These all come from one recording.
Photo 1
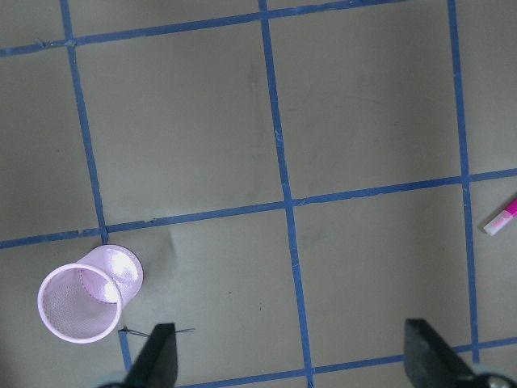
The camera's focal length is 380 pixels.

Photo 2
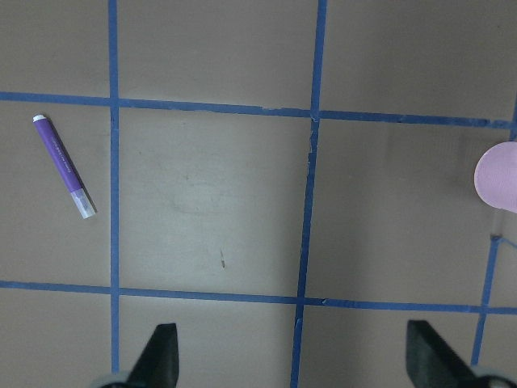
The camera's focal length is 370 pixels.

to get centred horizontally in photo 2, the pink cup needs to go left.
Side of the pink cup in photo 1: left.
